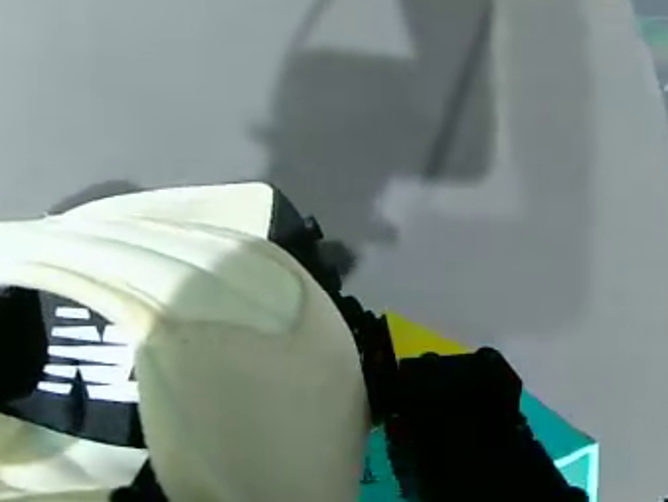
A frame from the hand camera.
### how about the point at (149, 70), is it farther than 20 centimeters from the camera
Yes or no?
yes

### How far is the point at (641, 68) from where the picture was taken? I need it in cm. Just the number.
35.5

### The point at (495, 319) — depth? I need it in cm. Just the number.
36.6

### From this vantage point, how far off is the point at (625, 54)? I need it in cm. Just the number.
35.2

